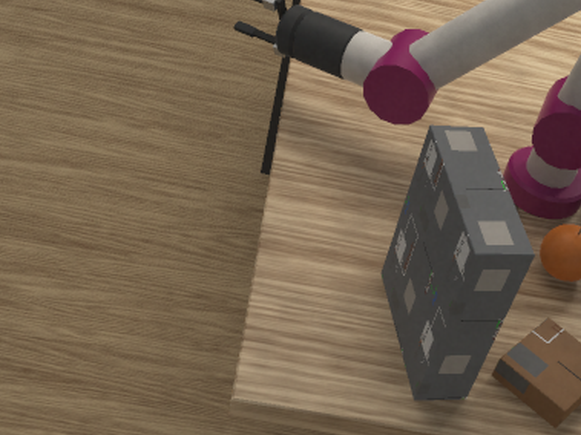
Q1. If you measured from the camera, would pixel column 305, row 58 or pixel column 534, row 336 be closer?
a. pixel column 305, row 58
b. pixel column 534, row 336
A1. b. pixel column 534, row 336

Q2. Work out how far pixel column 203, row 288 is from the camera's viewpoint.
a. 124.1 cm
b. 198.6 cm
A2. b. 198.6 cm

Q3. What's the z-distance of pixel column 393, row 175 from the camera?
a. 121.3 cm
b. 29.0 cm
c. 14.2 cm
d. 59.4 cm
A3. a. 121.3 cm

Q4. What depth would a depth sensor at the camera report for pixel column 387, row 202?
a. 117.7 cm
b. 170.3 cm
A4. a. 117.7 cm

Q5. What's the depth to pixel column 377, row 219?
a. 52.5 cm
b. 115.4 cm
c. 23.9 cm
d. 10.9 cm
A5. b. 115.4 cm

